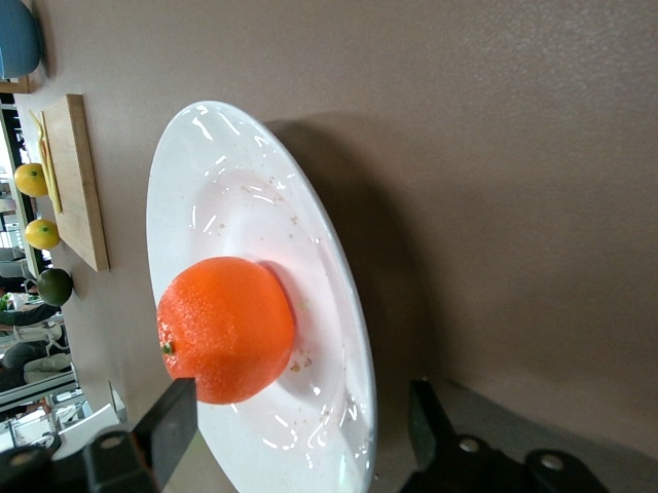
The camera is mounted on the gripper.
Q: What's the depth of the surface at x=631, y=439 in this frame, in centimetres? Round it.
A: Approximately 11 cm.
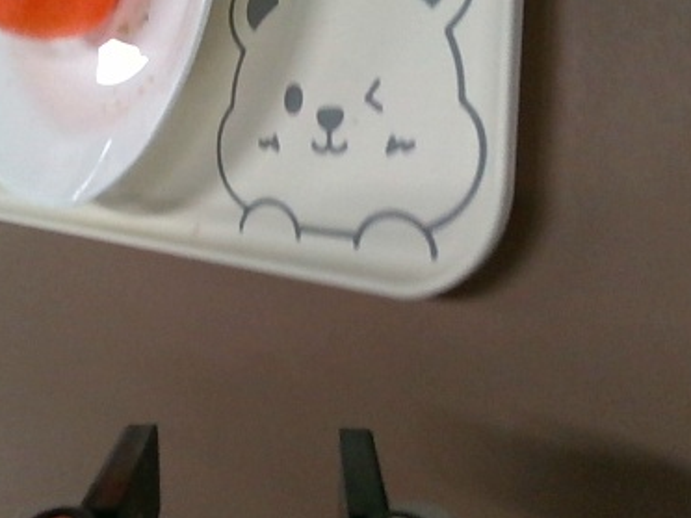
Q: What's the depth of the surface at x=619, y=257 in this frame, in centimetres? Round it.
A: Approximately 19 cm.
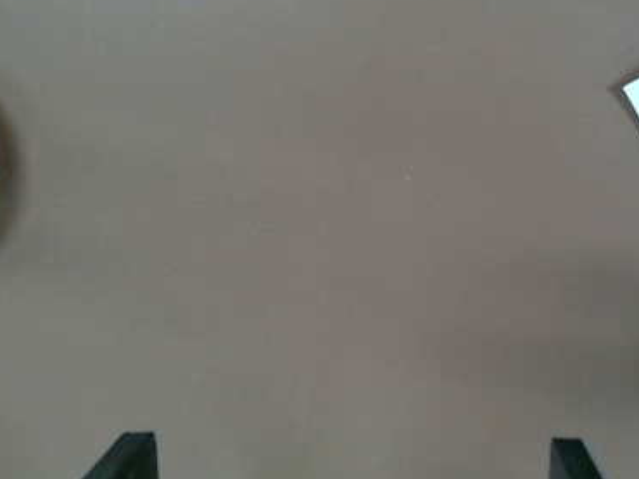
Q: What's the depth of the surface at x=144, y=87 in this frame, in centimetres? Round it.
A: Approximately 62 cm.
